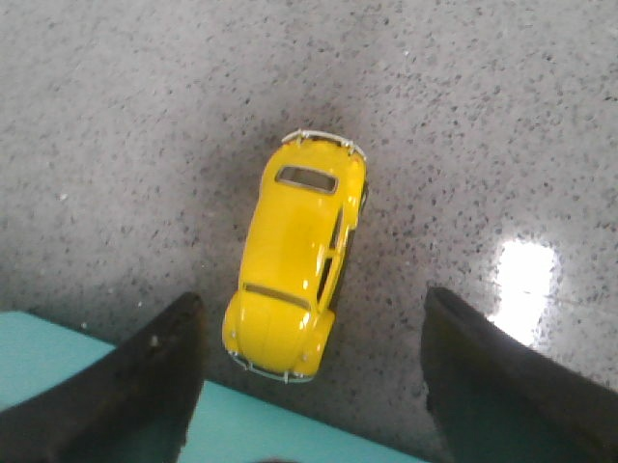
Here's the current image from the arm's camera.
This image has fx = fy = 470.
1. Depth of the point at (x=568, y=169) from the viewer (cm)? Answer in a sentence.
The depth of the point at (x=568, y=169) is 21.0 centimetres.
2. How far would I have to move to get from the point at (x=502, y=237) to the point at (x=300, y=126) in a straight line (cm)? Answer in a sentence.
In the real scene, the point at (x=502, y=237) and the point at (x=300, y=126) are separated by 10.8 centimetres, point to point.
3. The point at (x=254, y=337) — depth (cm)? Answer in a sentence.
The camera is separated from the point at (x=254, y=337) by 20.7 centimetres.
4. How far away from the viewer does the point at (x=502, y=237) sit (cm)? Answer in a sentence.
The point at (x=502, y=237) appears at a camera distance of 21.4 centimetres.
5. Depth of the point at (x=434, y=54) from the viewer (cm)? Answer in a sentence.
The point at (x=434, y=54) appears at a camera distance of 22.5 centimetres.
